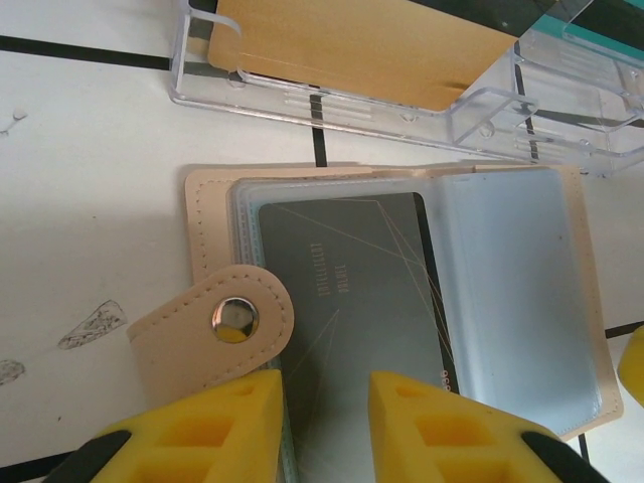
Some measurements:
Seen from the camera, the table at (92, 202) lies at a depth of 9.9 cm.
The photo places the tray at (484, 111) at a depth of 15.9 cm.
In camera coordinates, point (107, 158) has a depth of 10.1 cm.
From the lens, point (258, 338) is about 9.4 cm away.
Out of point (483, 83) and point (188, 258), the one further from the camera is point (483, 83).
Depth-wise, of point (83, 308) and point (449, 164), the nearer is point (83, 308).
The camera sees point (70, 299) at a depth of 9.4 cm.
